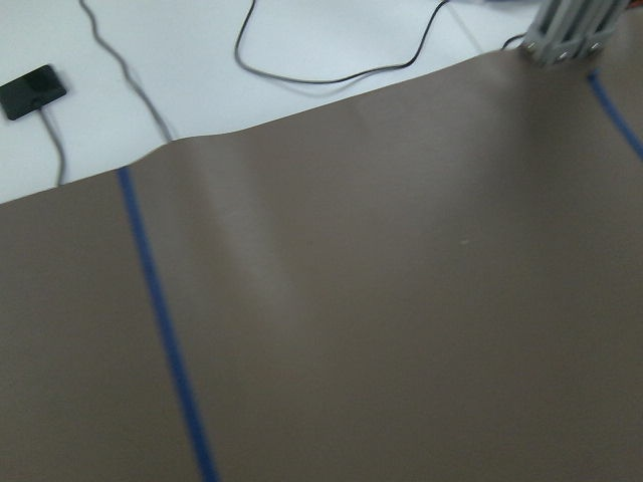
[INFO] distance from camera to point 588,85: 39cm
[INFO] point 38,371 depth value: 31cm
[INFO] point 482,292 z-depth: 32cm
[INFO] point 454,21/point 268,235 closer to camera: point 268,235
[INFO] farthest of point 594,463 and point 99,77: point 99,77
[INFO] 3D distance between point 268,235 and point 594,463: 25cm
